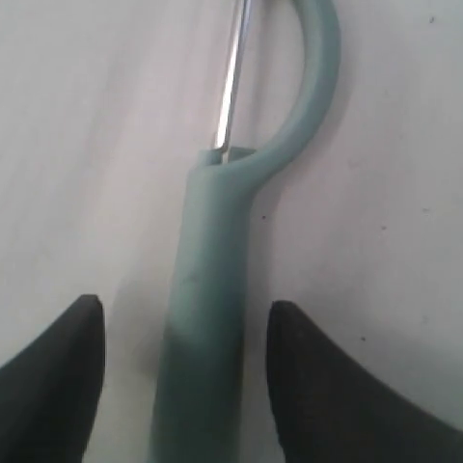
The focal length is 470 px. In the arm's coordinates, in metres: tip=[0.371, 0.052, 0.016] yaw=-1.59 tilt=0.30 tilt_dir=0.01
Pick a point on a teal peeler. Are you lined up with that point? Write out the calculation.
Teal peeler: pixel (214, 288)
Spot straight below the gripper: (185, 338)
Gap right in the image ~ 0.008 m
Gap up in the image ~ 0.013 m
Image right, in the arm's axes = (cos(yaw), sin(yaw)) = (cos(-1.59), sin(-1.59)) = (-0.019, -1.000)
Image up, in the arm's axes = (-sin(yaw), cos(yaw)) = (1.000, -0.019)
Move = gap right * image right + gap up * image up = 0.008 * (-0.019, -1.000) + 0.013 * (1.000, -0.019) = (0.013, -0.008) m
New position = tip + move = (0.371, 0.052) + (0.013, -0.008) = (0.384, 0.044) m
Distance to move = sqrt(0.013**2 + (-0.008)**2) = 0.015 m
Lined up (within 0.02 m)? 0.015 < 0.02, so yes
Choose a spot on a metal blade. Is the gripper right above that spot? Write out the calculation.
Metal blade: pixel (228, 87)
Spot straight below the gripper: (185, 338)
Gap right in the image ~ 0.011 m
Gap up in the image ~ 0.065 m
Image right, in the arm's axes = (cos(yaw), sin(yaw)) = (cos(-1.59), sin(-1.59)) = (-0.019, -1.000)
Image up, in the arm's axes = (-sin(yaw), cos(yaw)) = (1.000, -0.019)
Move = gap right * image right + gap up * image up = 0.011 * (-0.019, -1.000) + 0.065 * (1.000, -0.019) = (0.065, -0.012) m
New position = tip + move = (0.371, 0.052) + (0.065, -0.012) = (0.436, 0.040) m
Distance to move = sqrt(0.065**2 + (-0.012)**2) = 0.066 m
Lined up (within 0.02 m)? 0.066 >= 0.02, so no
